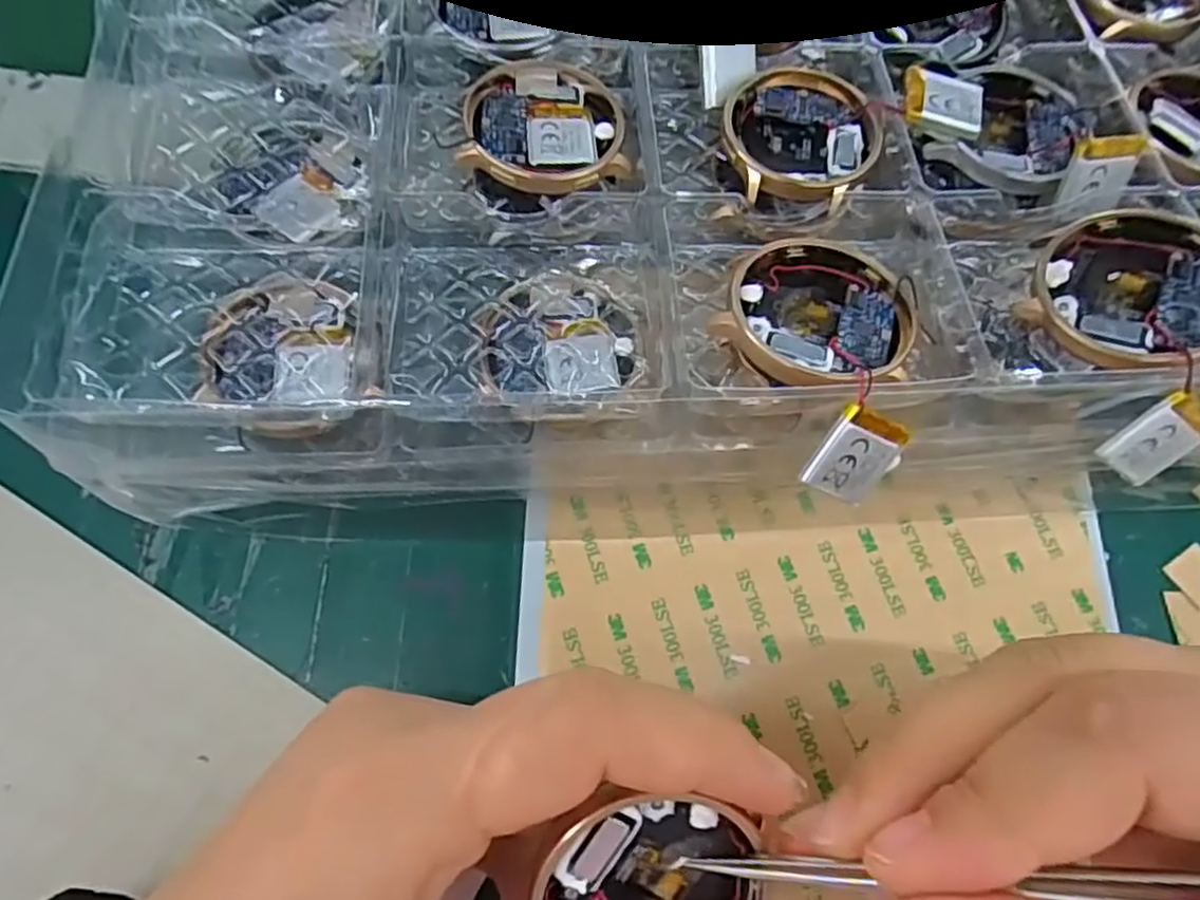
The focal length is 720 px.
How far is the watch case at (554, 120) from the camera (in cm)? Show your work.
Edges: (456, 158), (629, 159)
True span ~ 4.9 cm
Apparent span = sqrt((629 - 456)**2 + (159 - 158)**2) = 173 px
Distance from the camera = focal length * true span / apparent span = 720 * 4.9 / 173 = 20.4 cm
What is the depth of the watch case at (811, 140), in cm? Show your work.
Edges: (721, 137), (883, 138)
True span ~ 4.6 cm
Apparent span = sqrt((883 - 721)**2 + (138 - 137)**2) = 162 px
Distance from the camera = focal length * true span / apparent span = 720 * 4.6 / 162 = 20.4 cm
